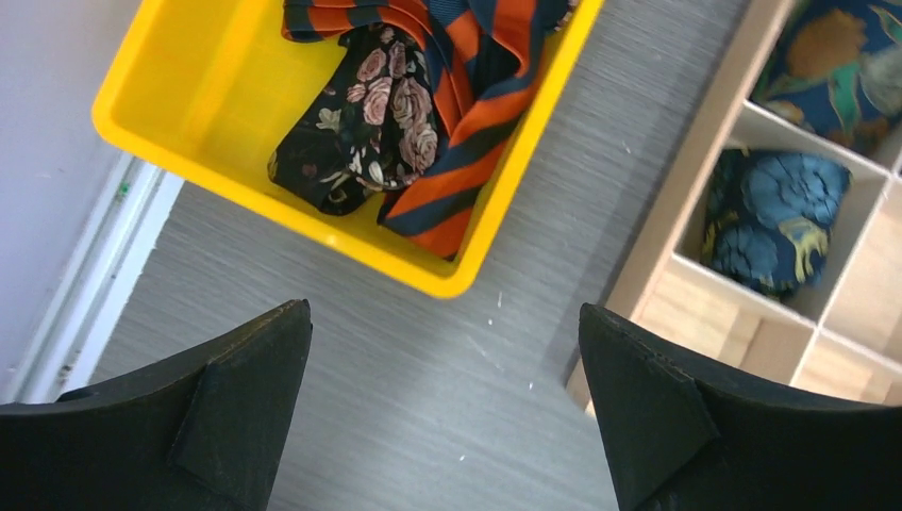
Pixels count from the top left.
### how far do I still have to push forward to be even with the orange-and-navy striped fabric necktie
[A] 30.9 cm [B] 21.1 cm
B

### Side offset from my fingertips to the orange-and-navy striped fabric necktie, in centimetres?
Right 2.0 cm.

